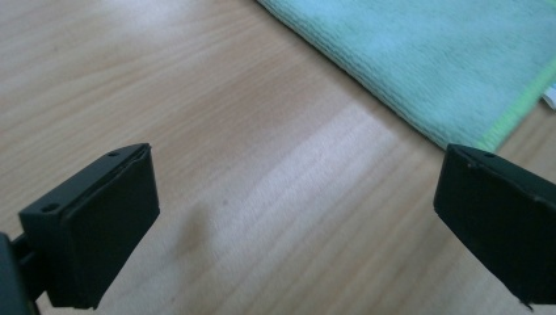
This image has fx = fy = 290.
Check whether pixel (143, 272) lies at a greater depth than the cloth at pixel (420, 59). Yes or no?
no
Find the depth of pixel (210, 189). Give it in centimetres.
around 12cm
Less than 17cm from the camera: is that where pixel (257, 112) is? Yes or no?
yes
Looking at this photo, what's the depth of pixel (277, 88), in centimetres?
around 14cm
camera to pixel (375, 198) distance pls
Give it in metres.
around 0.12m
